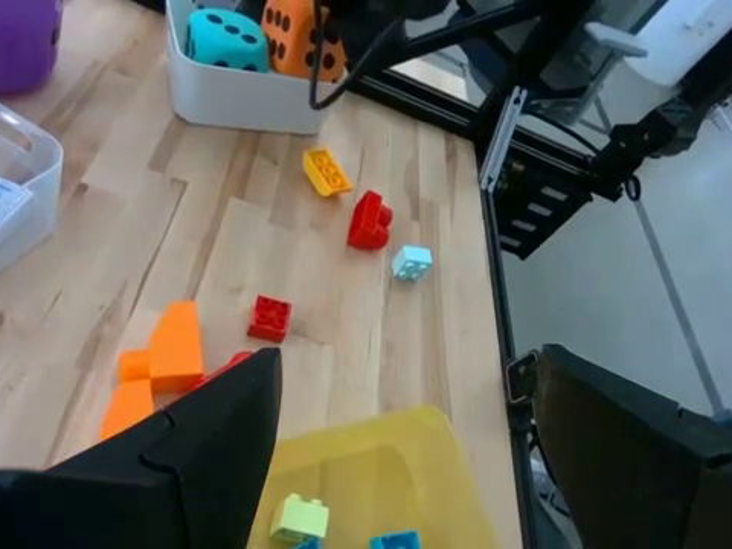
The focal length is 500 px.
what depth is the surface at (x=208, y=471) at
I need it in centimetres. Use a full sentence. From the lens, the surface at (x=208, y=471) is about 6.8 cm away.
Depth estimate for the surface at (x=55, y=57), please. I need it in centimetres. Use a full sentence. The distance between the lens and the surface at (x=55, y=57) is 49.5 cm.
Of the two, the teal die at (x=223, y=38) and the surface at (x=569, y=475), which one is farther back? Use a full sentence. Measured from the camera, the farther of the teal die at (x=223, y=38) and the surface at (x=569, y=475) is the teal die at (x=223, y=38).
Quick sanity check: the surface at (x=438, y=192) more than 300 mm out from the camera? Yes.
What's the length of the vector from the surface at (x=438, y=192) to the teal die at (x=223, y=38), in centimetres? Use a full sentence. A straight line from the surface at (x=438, y=192) to the teal die at (x=223, y=38) would be 31.6 cm long.
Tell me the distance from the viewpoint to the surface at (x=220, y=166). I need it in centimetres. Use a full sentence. The depth of the surface at (x=220, y=166) is 53.0 cm.
